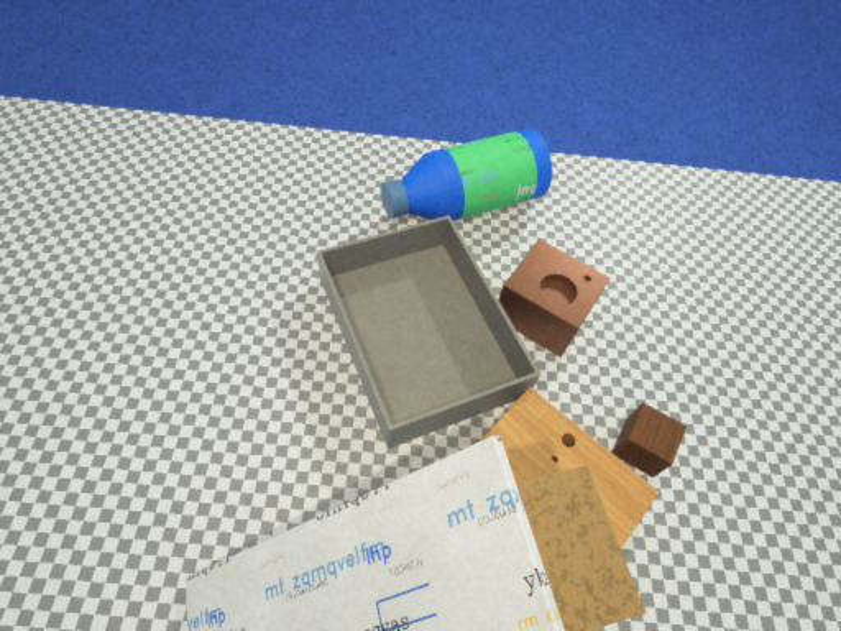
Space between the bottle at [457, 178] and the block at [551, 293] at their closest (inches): 2.2 inches
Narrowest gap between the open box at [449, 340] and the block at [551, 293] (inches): 0.2 inches
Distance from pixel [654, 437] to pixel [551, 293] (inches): 4.8 inches
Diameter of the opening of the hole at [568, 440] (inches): 0.4 inches
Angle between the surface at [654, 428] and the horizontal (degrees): 0 degrees
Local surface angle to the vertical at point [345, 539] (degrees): 49 degrees
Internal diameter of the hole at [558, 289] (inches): 1.1 inches
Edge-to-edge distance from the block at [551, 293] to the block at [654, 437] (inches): 2.5 inches
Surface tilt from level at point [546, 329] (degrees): 90 degrees
